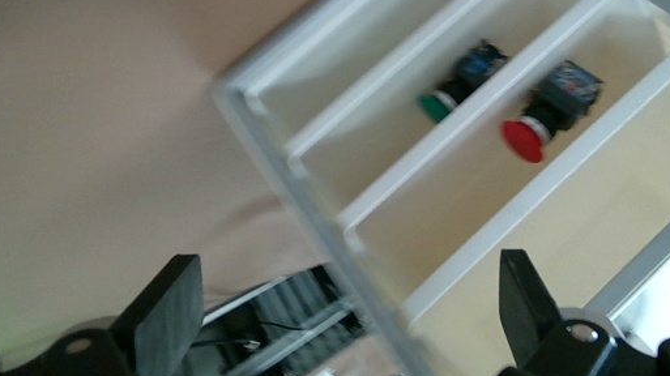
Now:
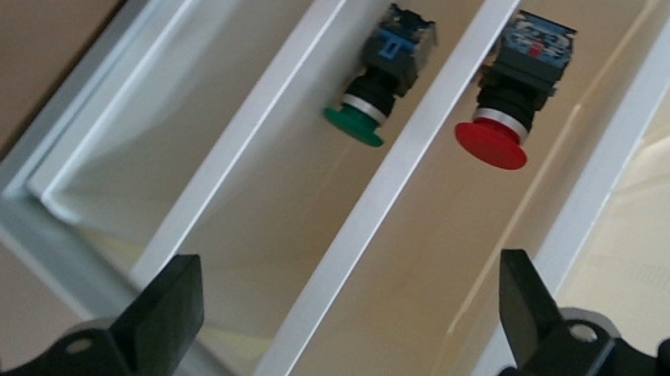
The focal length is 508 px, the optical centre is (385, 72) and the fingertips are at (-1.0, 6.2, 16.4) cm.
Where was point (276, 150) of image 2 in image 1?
[381, 112]
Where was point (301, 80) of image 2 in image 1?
[408, 70]
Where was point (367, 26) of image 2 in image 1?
[461, 49]
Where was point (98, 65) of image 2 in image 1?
[294, 28]
